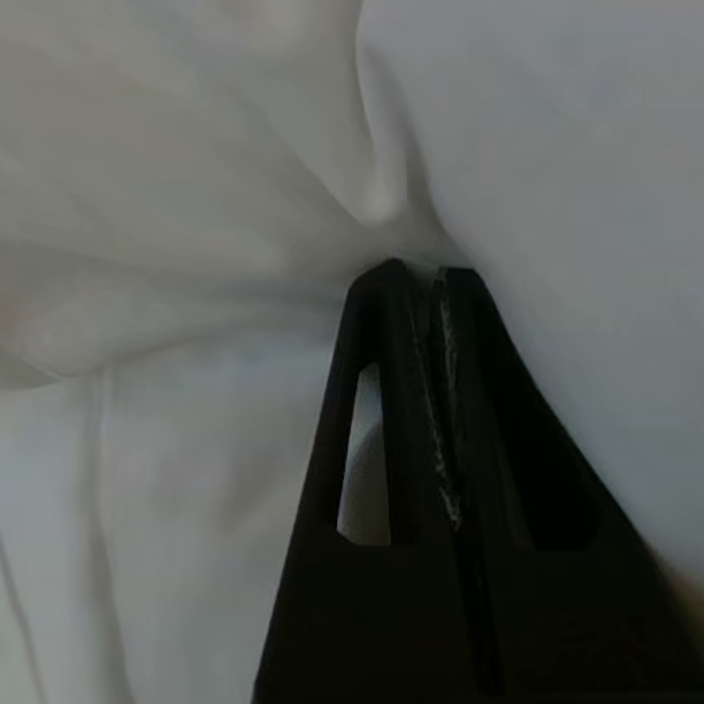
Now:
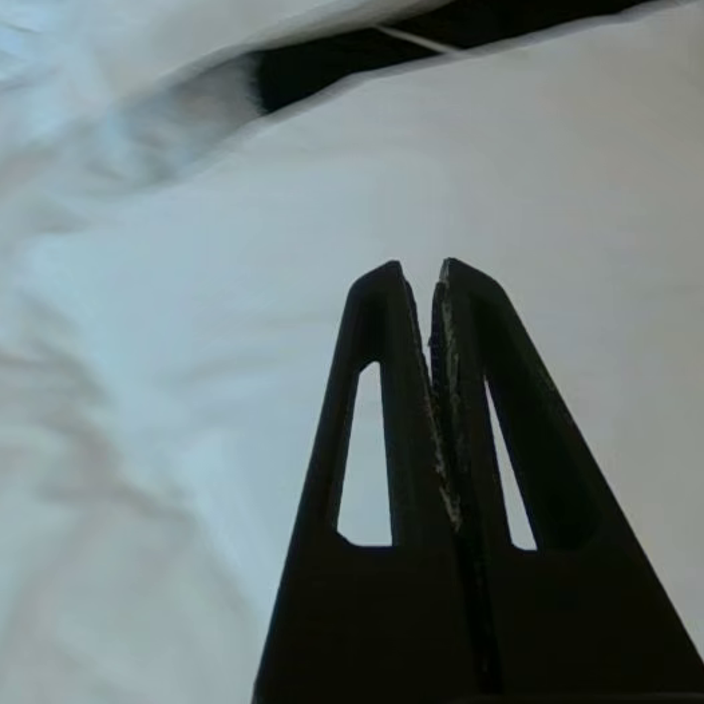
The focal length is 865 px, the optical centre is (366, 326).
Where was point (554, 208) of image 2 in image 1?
out of view
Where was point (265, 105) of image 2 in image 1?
out of view
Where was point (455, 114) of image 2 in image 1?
out of view
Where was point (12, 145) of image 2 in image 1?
out of view
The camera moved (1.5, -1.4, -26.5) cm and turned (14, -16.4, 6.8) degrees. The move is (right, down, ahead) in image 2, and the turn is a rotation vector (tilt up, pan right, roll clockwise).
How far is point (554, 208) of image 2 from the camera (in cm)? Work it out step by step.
In image 1: out of view, so can't triangulate
Depth: about 32.9 cm
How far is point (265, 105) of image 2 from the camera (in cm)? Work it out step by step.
In image 1: out of view, so can't triangulate
Depth: about 65.0 cm
